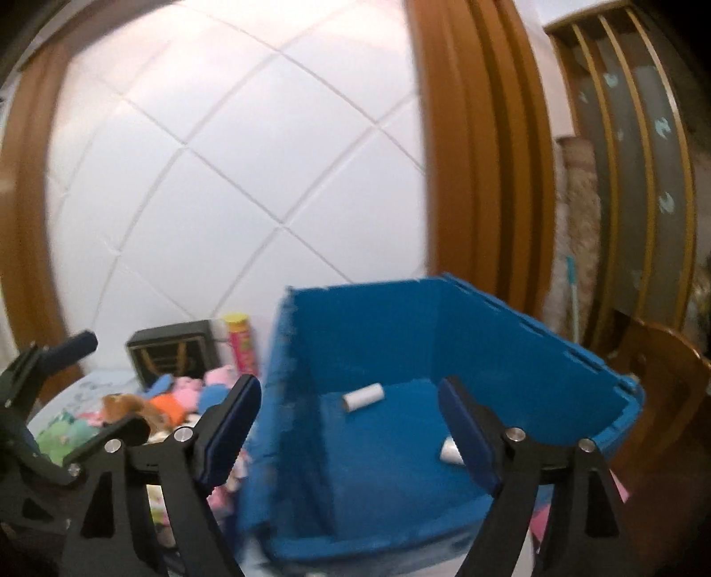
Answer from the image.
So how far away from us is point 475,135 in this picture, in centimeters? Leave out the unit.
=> 62.8
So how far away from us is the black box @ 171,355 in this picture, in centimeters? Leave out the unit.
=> 67.6
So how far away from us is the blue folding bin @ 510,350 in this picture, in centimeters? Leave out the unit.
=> 42.0
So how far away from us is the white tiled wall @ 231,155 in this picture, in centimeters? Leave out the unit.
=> 67.6
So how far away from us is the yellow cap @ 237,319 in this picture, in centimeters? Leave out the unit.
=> 72.7
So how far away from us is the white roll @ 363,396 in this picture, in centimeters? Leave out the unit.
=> 64.7
